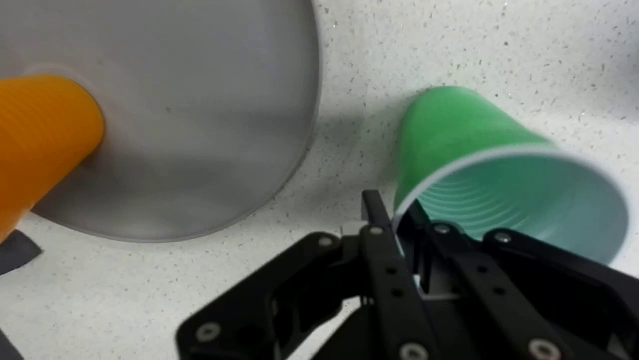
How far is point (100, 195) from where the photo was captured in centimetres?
27.3

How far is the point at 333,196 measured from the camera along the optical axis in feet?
0.907

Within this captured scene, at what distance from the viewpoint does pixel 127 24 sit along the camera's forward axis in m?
0.222

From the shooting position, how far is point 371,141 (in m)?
0.256

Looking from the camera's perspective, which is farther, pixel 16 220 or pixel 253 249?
pixel 253 249

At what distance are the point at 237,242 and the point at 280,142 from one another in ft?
0.326

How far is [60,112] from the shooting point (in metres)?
0.212

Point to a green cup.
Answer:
(444, 125)

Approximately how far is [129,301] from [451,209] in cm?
29.1

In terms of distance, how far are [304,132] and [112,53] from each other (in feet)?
0.428

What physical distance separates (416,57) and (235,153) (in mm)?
136

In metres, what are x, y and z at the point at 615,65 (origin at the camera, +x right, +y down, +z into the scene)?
(0.184, -0.069, 0.229)

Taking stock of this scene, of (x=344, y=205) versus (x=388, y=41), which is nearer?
(x=388, y=41)

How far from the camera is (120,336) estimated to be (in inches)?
13.80

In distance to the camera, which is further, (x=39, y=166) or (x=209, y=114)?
(x=209, y=114)

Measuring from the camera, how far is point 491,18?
8.60 inches

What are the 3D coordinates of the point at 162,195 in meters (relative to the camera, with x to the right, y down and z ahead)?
(-0.120, 0.014, 0.272)

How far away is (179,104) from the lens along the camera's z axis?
0.795 feet
